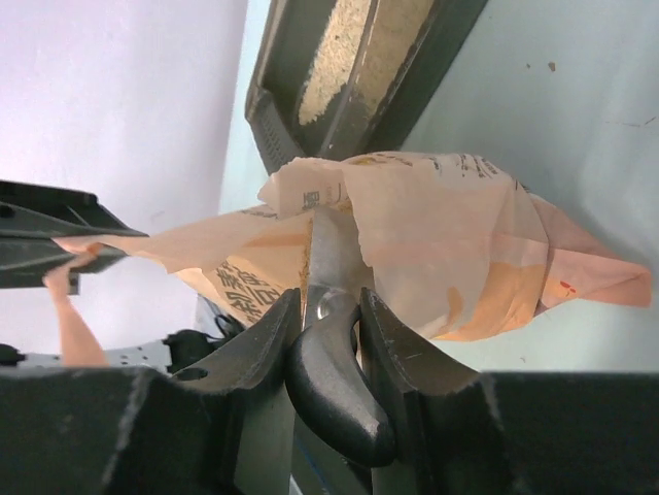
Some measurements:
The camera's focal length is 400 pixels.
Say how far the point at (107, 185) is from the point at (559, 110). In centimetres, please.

Approx. 80.3 centimeters.

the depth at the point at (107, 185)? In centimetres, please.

Approx. 80.2 centimeters.

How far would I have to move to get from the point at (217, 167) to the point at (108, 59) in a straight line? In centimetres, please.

Approx. 28.7 centimeters.

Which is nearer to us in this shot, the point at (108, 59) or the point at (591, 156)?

The point at (591, 156).

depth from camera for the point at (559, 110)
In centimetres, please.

Approx. 29.4 centimeters.

